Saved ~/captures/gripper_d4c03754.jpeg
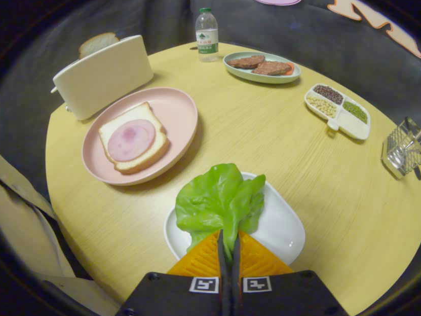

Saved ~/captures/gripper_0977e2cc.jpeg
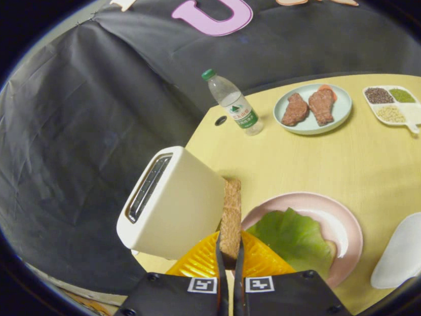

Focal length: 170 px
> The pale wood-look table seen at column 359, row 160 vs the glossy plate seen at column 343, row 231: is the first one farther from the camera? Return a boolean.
True
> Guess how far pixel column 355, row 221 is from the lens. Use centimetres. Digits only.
14
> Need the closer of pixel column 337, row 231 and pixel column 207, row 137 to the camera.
pixel column 337, row 231
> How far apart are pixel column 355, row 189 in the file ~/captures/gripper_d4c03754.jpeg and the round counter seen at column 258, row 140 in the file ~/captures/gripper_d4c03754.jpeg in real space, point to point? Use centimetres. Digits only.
19
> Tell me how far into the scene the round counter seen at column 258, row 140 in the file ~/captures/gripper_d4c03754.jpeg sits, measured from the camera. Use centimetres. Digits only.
25
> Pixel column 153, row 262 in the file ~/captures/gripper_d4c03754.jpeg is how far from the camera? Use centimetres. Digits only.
15
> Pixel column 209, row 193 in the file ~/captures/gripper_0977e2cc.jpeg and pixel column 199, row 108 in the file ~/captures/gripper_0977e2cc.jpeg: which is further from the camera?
pixel column 199, row 108 in the file ~/captures/gripper_0977e2cc.jpeg
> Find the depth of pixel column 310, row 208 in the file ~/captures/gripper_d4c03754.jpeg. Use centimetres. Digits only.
18
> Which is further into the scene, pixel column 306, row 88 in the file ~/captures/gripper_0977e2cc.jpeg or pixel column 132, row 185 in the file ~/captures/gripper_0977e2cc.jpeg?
pixel column 132, row 185 in the file ~/captures/gripper_0977e2cc.jpeg
